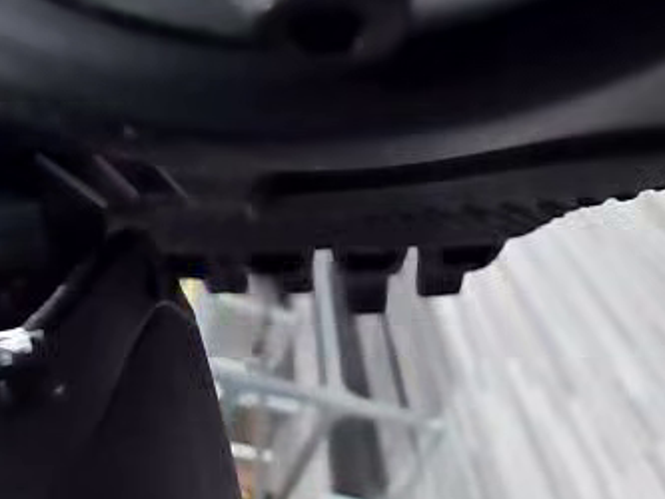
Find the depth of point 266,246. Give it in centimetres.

~8.0 centimetres

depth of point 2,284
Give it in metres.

~0.060 metres

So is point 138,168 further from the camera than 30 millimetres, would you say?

yes

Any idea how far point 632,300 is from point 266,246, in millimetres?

~1047 millimetres

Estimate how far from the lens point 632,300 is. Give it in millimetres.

~1008 millimetres

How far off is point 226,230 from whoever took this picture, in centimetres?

~7.7 centimetres

